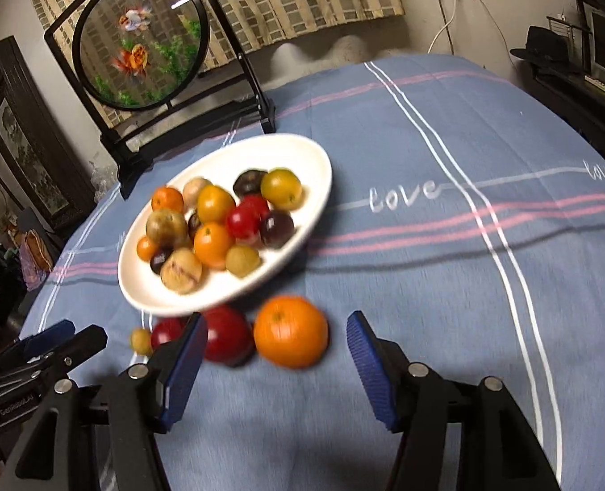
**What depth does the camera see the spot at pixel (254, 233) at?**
around 8.6 inches

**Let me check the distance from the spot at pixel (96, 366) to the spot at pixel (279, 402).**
around 8.3 inches

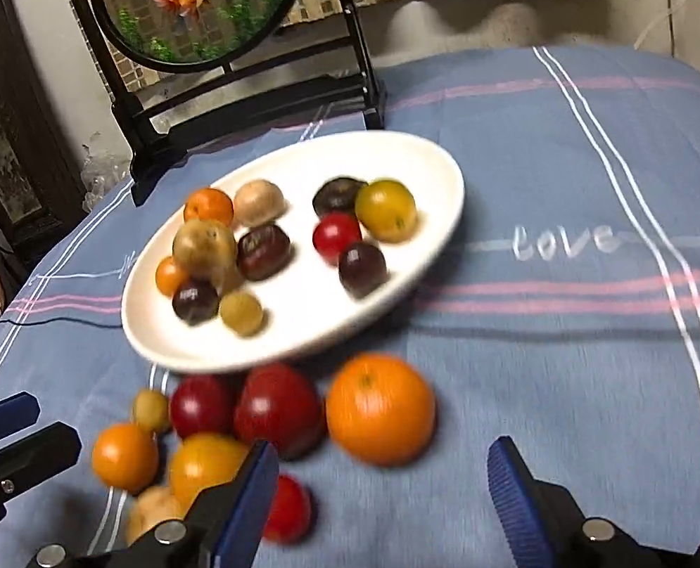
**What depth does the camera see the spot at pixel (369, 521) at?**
around 6.1 inches

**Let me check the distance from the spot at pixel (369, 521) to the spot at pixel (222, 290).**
around 7.7 inches

